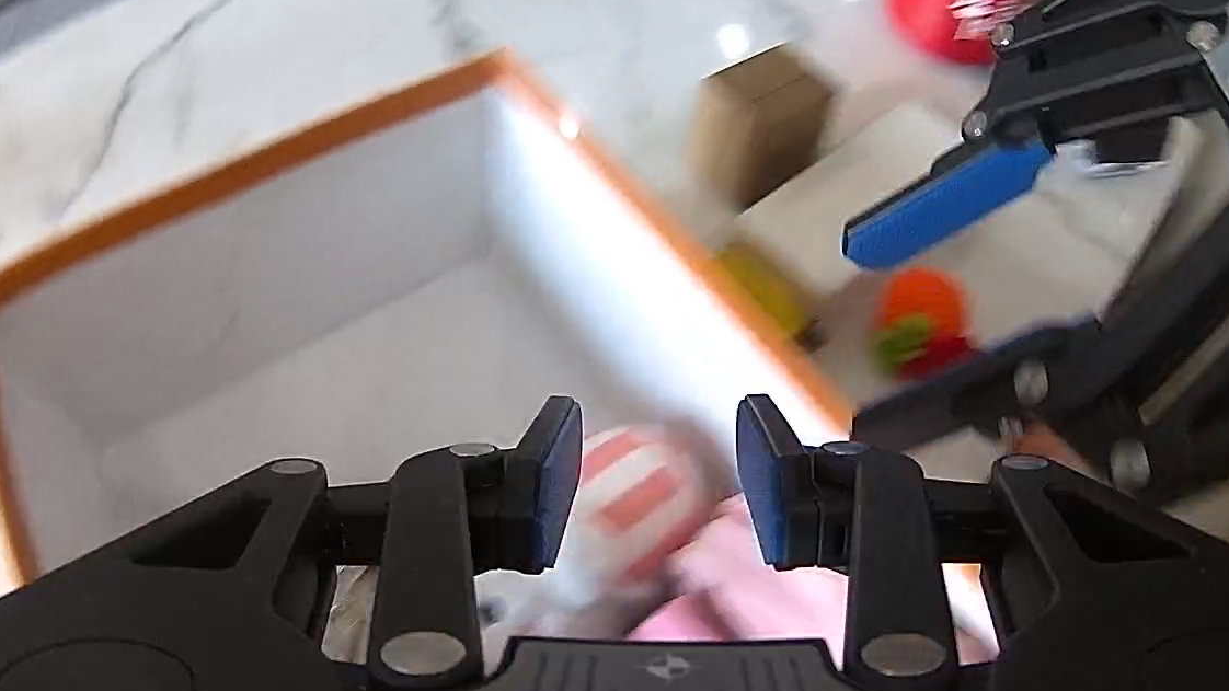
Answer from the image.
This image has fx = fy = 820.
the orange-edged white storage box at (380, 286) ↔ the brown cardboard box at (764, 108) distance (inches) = 7.8
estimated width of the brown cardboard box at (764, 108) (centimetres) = 8.0
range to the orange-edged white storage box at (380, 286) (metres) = 0.344
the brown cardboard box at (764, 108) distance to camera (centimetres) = 39.3
